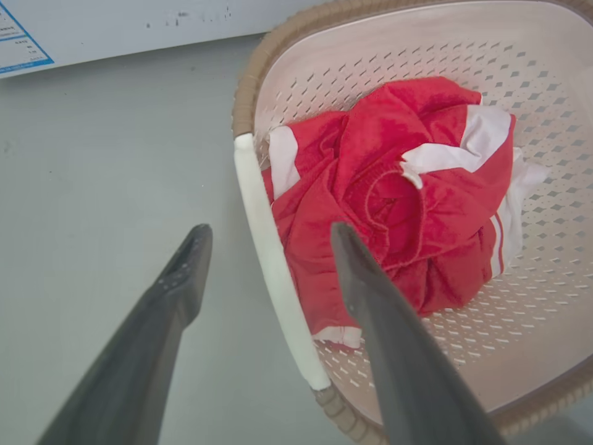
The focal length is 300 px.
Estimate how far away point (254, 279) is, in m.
0.307
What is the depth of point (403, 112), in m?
0.255
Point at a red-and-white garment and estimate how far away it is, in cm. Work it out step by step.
Position in the image: (411, 204)
Edge pixels: (367, 95), (450, 308)
Span in pixels = √((450 − 367)² + (308 − 95)²) = 229 px
Actual span ≈ 20.4 cm
Distance from the camera = focal length × actual span ÷ span in pixels = 300 × 20.4 ÷ 229 = 26.7 cm
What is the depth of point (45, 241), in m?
0.288
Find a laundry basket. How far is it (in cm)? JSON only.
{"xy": [564, 260], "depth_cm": 26.9}
